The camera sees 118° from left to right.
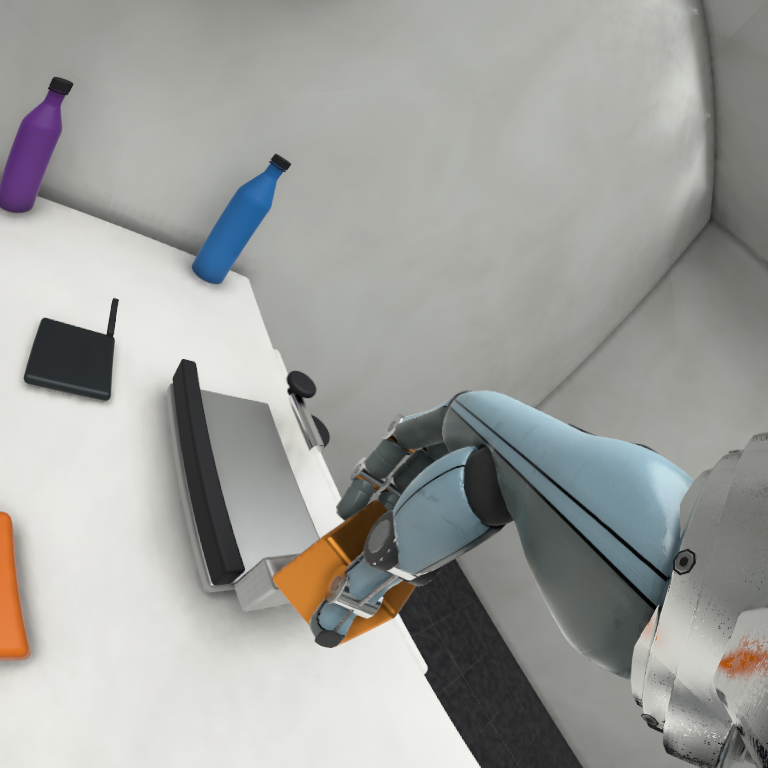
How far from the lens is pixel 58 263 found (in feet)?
1.000

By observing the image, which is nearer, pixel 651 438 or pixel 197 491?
pixel 197 491

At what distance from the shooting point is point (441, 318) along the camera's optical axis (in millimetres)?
1027

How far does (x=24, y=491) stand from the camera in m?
0.159

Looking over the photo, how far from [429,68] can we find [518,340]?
1010 millimetres

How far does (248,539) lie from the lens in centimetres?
26.2

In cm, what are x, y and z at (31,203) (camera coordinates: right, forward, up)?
(-46.8, 29.6, 24.0)

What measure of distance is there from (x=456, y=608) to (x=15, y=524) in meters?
2.016

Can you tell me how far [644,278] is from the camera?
1479mm

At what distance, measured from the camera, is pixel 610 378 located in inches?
67.18

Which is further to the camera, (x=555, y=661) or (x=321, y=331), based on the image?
(x=555, y=661)

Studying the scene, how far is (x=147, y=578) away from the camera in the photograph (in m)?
0.192

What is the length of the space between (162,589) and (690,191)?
2032 mm

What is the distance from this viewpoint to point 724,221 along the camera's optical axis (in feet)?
4.198

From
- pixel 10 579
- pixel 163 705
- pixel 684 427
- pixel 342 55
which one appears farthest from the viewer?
pixel 684 427

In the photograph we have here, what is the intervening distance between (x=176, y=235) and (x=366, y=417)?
838mm

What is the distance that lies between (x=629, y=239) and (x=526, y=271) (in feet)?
1.931

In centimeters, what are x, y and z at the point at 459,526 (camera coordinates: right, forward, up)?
(2.2, 10.3, -4.2)

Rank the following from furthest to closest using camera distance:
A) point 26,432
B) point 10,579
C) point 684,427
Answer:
point 684,427, point 26,432, point 10,579

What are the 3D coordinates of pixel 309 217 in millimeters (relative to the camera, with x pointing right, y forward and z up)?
(-137, 634, 307)

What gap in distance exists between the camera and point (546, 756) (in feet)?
3.673

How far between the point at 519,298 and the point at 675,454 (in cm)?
119.3
